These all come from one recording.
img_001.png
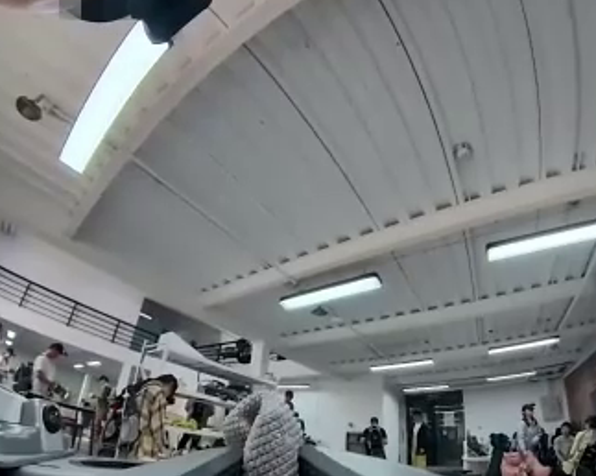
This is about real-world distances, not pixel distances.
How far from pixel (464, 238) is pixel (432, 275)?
0.73 metres

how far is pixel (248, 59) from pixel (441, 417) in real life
7.12 metres

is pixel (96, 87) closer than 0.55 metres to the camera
no

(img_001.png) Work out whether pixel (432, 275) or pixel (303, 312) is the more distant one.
pixel (303, 312)

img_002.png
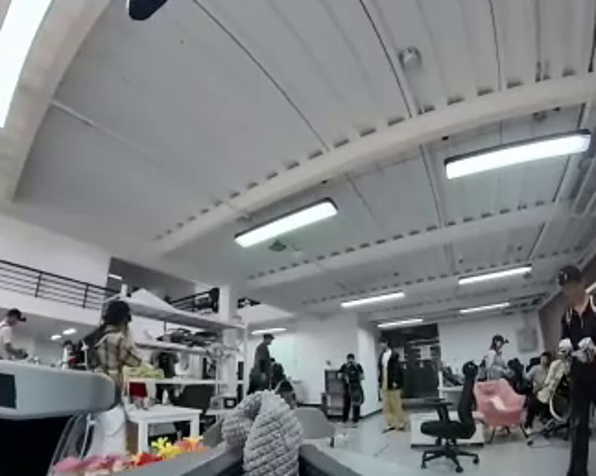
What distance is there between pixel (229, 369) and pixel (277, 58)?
3.91 metres

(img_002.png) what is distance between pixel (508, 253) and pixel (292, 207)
3.93 metres

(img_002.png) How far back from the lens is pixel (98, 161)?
2.33 metres

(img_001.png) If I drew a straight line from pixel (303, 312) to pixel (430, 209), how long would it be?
2.50 metres

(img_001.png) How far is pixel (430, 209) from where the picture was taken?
2.45 metres

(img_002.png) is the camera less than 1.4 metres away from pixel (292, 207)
no

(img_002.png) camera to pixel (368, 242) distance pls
4.16 metres

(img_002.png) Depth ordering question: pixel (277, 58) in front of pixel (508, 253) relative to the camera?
yes

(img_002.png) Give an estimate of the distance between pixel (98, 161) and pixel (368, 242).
3.54 metres

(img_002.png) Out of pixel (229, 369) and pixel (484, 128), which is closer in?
pixel (484, 128)

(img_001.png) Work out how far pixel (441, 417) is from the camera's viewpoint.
5.11 metres

